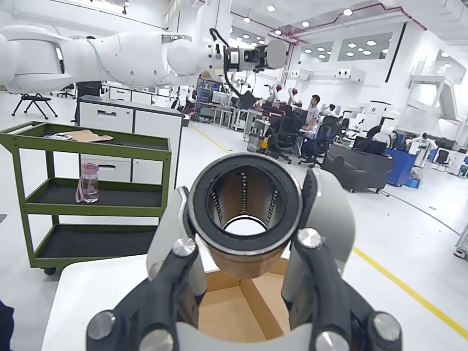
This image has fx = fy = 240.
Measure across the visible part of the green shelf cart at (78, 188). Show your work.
Real span ~ 68.0 cm
Endpoints: (18, 202), (170, 169)
Span in the image = sqrt((170 - 18)**2 + (202 - 169)**2) = 156 px
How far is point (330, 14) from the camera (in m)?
5.47
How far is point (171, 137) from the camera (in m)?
1.78
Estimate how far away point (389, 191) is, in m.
3.47
